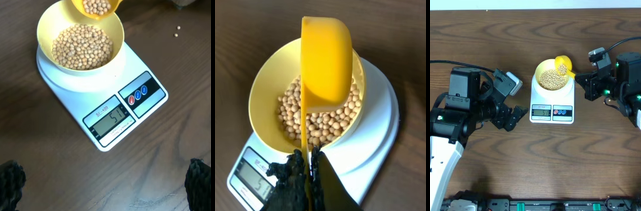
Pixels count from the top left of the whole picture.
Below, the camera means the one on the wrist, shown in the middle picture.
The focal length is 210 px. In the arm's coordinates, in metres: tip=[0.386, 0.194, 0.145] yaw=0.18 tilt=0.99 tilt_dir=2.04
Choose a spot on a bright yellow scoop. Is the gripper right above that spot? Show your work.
Bright yellow scoop: at (324, 56)
Spot straight below the gripper: (357, 193)
Error right in the image ≈ 0.016 m, ignoring height (the point only appears left of the landing spot because of the viewpoint)
Error up in the image ≈ 0.056 m
Image right, in the arm's axes = (cos(yaw), sin(yaw)) = (cos(0.18), sin(0.18)) = (0.984, 0.179)
Image up, in the arm's axes = (-sin(yaw), cos(yaw)) = (-0.179, 0.984)
Move = error right · image right + error up · image up = 0.016 · (0.984, 0.179) + 0.056 · (-0.179, 0.984) = (0.006, 0.058) m
Target = tip + move = (0.386, 0.194) + (0.006, 0.058) = (0.392, 0.252) m
Length of the move = √(0.006² + 0.058²) = 0.058 m
Lined up (within 0.02 m)? 0.058 ≥ 0.02, so no
